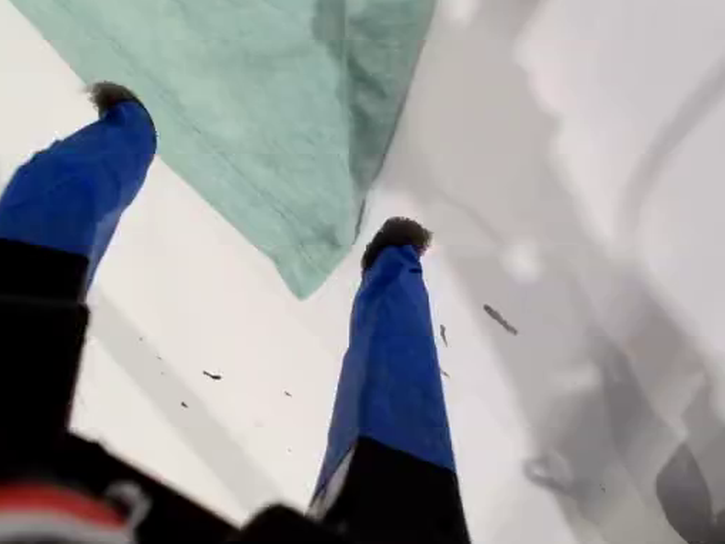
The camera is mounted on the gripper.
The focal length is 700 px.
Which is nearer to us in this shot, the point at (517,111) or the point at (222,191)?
The point at (517,111)
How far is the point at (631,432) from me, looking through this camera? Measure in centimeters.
Approx. 25.3 cm
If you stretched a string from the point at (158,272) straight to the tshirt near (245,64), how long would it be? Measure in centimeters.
Approx. 11.3 cm
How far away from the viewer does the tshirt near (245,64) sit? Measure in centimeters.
Approx. 26.7 cm
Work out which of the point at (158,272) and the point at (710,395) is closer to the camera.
The point at (710,395)
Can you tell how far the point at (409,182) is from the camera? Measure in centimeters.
Approx. 25.7 cm
